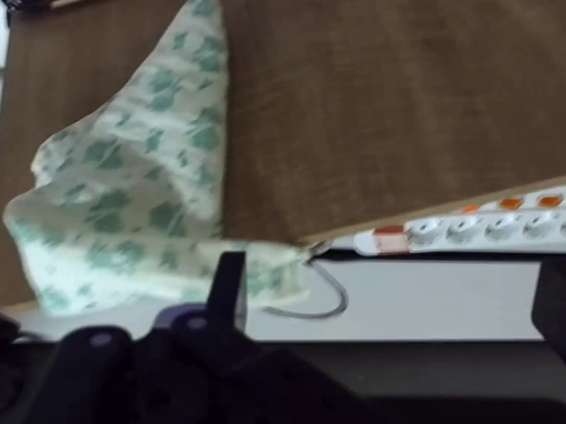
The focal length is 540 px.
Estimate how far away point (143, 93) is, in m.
0.301
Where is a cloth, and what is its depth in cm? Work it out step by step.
Location: (115, 222)
Edge pixels: (9, 229), (224, 153)
Apparent span = √((224 − 9)² + (229 − 153)²) = 228 px
Physical span ≈ 11.2 cm
Depth = focal length × physical span / apparent span = 540 × 11.2 / 228 = 26.5 cm
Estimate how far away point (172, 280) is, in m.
0.256
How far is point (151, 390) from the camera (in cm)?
11.2
